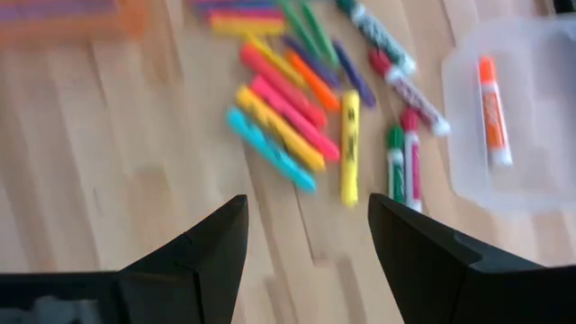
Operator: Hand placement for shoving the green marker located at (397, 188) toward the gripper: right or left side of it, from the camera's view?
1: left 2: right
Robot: 2: right
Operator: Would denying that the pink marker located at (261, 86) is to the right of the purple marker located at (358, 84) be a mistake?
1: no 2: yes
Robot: 1: no
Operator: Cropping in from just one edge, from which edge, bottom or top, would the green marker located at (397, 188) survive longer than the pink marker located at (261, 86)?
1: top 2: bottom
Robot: 1: top
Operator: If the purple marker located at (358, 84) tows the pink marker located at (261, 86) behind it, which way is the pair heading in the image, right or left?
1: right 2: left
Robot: 1: right
